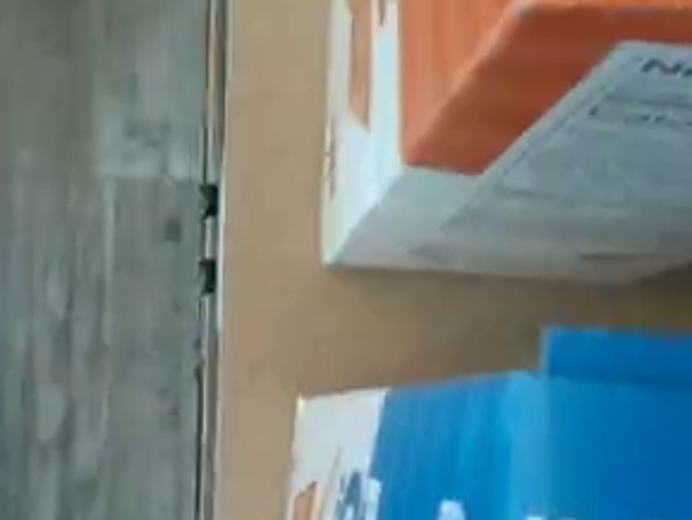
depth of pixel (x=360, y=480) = 21cm
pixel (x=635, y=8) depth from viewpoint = 13cm
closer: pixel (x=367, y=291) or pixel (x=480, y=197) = pixel (x=480, y=197)
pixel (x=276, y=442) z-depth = 33cm
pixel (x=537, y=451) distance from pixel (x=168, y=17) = 98cm
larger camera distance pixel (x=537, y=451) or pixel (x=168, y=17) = pixel (x=168, y=17)
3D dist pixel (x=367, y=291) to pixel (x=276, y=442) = 4cm
